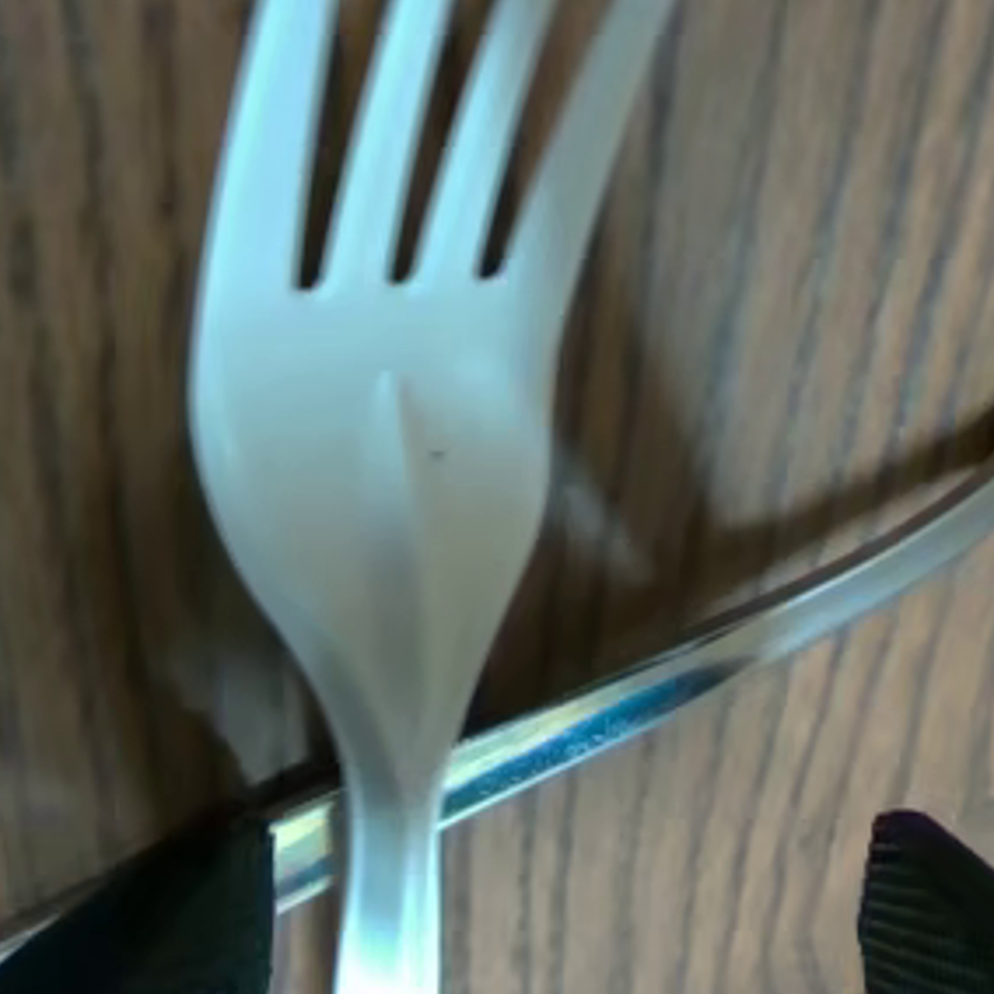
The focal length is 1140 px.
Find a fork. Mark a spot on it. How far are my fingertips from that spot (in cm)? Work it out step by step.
Where the fingertips would meet: at (557, 848), depth: about 9.5 cm
Fork: at (372, 376), depth: about 8.1 cm
Ahead = object depth - fingertip depth = 8.1 - 9.5 = -1.4 cm
Right of the fingertips: about -1.3 cm
Down from the fingertips: about -3.9 cm
Distance = sqrt(ahead^2 + right^2 + down^2) = sqrt((-1.4)^2 + (-1.3)^2 + (-3.9)^2) = 4.3 cm
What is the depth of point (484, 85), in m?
0.076
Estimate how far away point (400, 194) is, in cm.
7.6
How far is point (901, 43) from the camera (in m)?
0.090
